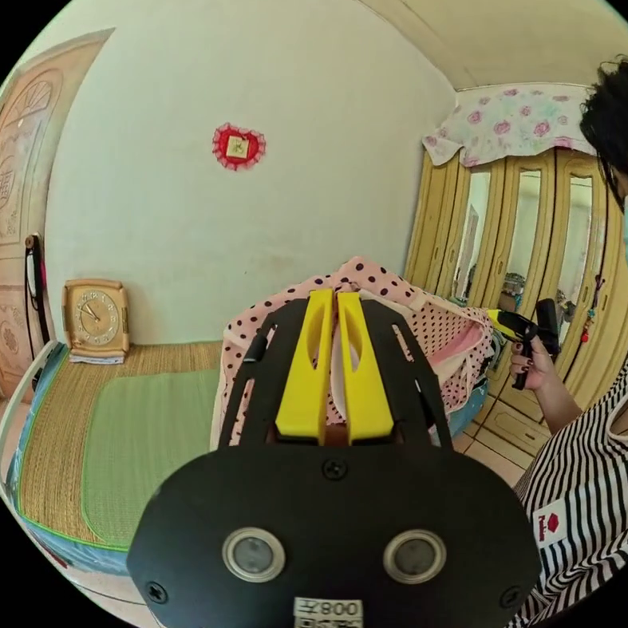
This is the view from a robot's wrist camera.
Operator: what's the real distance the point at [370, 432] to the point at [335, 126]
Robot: 164.2 centimeters
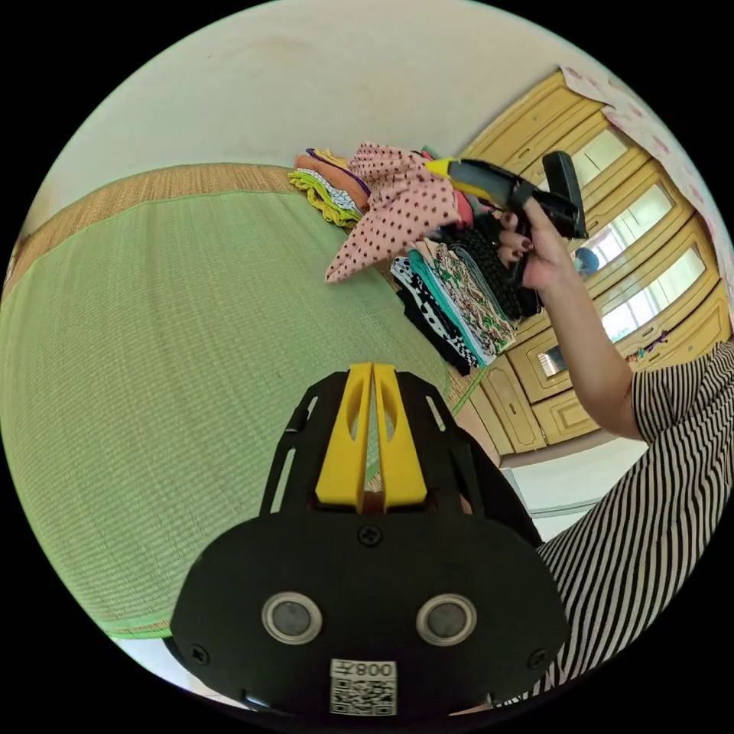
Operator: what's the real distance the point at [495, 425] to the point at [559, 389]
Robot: 59.9 centimeters
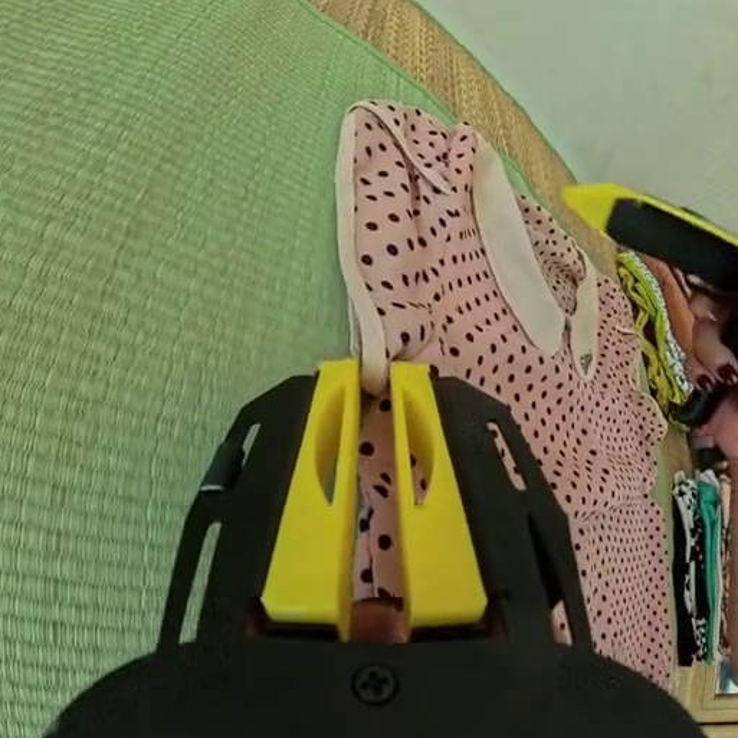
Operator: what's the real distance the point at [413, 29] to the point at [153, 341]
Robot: 53.8 centimeters
